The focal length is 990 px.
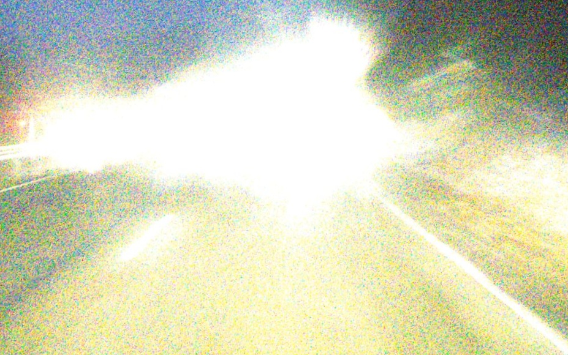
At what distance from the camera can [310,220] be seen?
14136mm

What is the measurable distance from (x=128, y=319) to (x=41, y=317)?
0.68 metres

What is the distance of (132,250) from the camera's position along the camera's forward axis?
11.1 metres

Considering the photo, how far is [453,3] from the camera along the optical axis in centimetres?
3764

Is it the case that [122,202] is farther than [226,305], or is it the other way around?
[122,202]

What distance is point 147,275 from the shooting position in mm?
9192

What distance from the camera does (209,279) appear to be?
357 inches

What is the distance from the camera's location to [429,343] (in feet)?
22.4

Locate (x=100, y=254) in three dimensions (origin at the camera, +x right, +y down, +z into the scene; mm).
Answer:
(-1929, 772, 10509)

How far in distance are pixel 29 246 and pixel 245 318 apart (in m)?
4.63

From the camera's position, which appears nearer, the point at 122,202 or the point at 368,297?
the point at 368,297

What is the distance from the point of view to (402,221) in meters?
13.8

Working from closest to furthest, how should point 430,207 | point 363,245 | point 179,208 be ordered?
point 363,245 → point 430,207 → point 179,208

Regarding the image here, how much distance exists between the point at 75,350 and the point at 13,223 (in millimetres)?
7430

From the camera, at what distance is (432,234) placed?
12.7 metres

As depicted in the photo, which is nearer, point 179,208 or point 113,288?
point 113,288

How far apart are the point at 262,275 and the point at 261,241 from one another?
2.66 m

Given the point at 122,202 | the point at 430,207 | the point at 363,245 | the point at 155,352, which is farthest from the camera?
the point at 122,202

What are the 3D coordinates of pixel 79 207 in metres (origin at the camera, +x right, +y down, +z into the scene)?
(-3.30, 0.45, 16.18)

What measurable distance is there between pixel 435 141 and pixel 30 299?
27420mm

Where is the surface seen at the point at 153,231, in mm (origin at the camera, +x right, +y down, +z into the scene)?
(-1664, 649, 12747)

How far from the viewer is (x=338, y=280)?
30.6 ft

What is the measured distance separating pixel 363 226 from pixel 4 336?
7.27m
